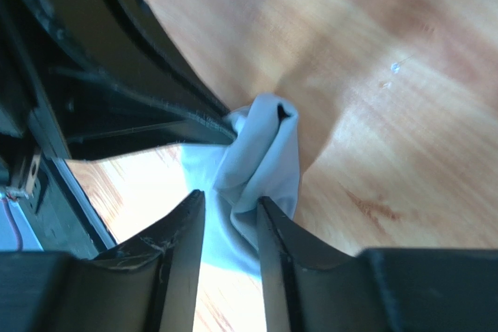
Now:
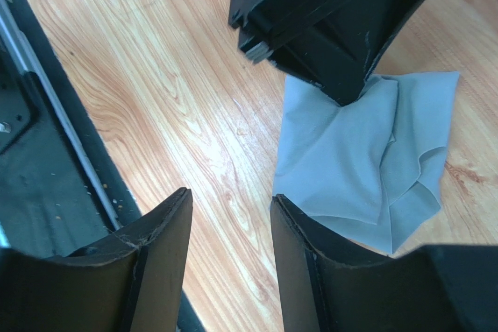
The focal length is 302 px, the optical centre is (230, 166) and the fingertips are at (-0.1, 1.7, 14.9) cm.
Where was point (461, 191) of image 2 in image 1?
[377, 230]
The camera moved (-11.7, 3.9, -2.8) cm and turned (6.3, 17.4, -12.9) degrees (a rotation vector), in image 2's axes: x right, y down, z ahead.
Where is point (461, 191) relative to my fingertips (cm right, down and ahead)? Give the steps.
Same point in image 1: (377, 230)
Lens distortion: small
Corrected for the turn = (377, 230) rotated by (-6.3, -17.4, 12.9) degrees = (259, 278)
Parallax in x = 259 − 461 = -202 px
Pixels from centre = 259 − 230 = 29 px
Depth = (focal length × move right − pixels from centre × move ahead) ÷ parallax = (302 × (-11.7) − 29 × (-2.8)) ÷ (-202) = (-3533.4 − (-81.2)) ÷ (-202) = -3452.2 ÷ (-202) = 17.1 cm
Right of the camera = (x − centre x) × depth ÷ focal length = (461 − 230) × 17.1 ÷ 302 = 13.1 cm
Down from the camera = (y − centre y) × depth ÷ focal length = (191 − 166) × 17.1 ÷ 302 = 1.4 cm
Offset = (right, down, depth) − fingertips = (13.1, 1.4, 17.1) − (-0.1, 1.7, 14.9) = (13.2, -0.3, 2.2) cm
Is that point where the fingertips would close? no
